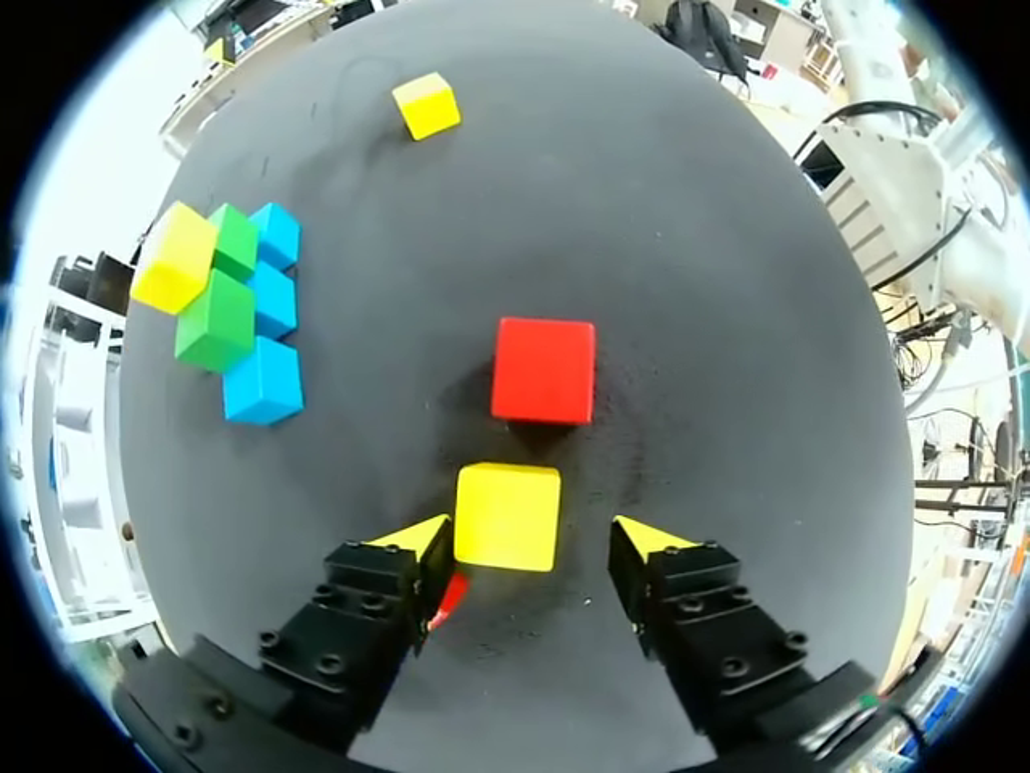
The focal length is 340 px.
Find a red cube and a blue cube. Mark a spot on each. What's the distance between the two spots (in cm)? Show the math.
Red cube: at (544, 355), depth ~ 10.1 cm
Blue cube: at (263, 393), depth ~ 10.6 cm
Difference in the image plane ~ 11.4 cm
Depth difference = 10.6 - 10.1 = 0.5 cm
Total distance = sqrt(difference in the image plane**2 + depth difference**2) = sqrt(11.4**2 + 0.5**2) = 11.4 cm
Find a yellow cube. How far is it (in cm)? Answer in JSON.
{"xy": [506, 511], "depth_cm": 9.5}
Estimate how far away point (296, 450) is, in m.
0.13
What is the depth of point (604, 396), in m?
0.13
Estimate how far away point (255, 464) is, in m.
0.13
